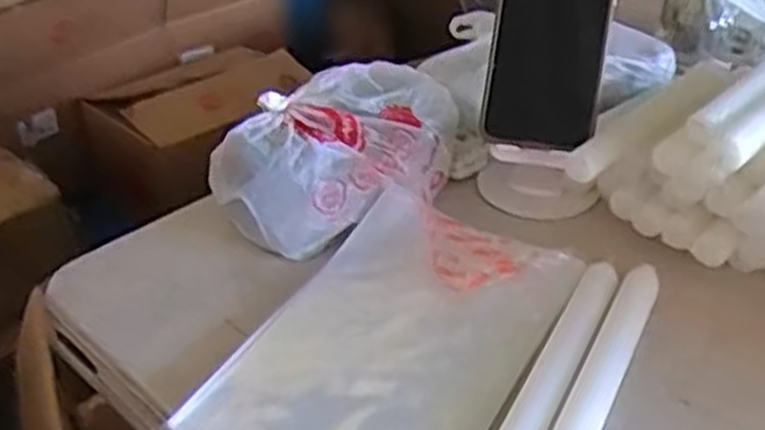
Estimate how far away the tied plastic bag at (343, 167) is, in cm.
64.5
